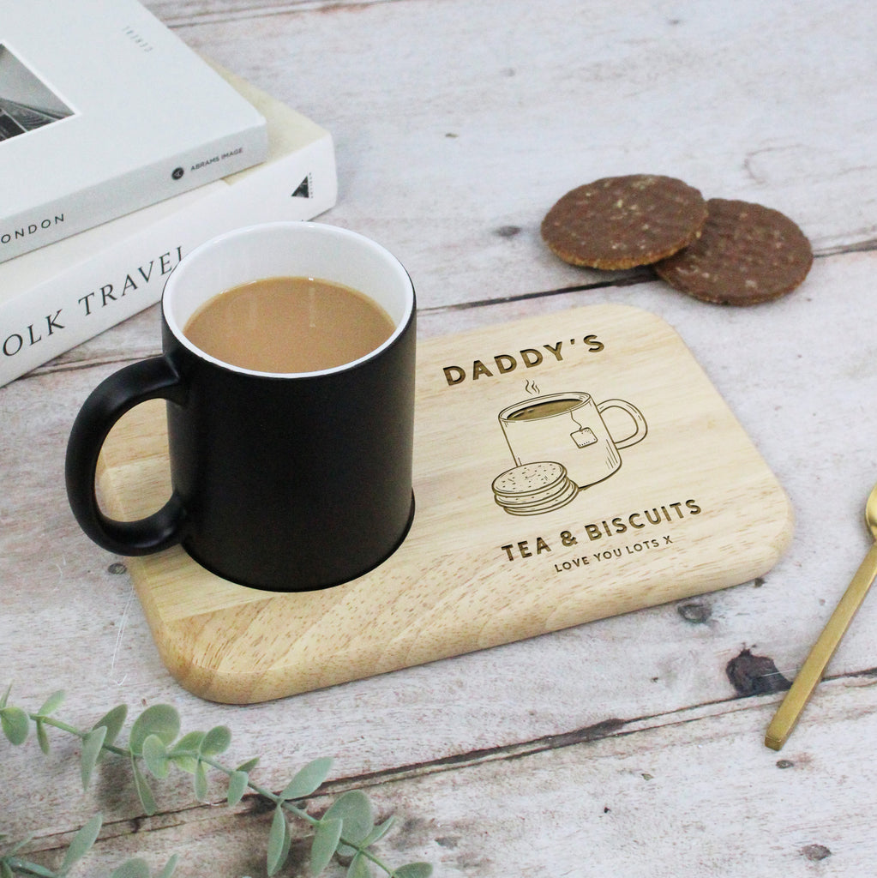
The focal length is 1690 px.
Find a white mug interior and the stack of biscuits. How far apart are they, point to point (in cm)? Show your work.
White mug interior: at (286, 261), depth ≈ 55.2 cm
Stack of biscuits: at (681, 237), depth ≈ 69.0 cm
Difference across the image ≈ 15.1 cm
Depth difference = 69.0 - 55.2 = 13.8 cm
Distance = √(difference across the image² + depth difference²) = √(15.1² + 13.8²) = 20.5 cm
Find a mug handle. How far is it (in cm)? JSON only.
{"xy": [89, 449], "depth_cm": 50.8}
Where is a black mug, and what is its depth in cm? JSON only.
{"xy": [268, 428], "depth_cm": 50.8}
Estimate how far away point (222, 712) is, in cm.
55.0
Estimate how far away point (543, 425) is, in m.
0.620
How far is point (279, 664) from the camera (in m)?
0.542
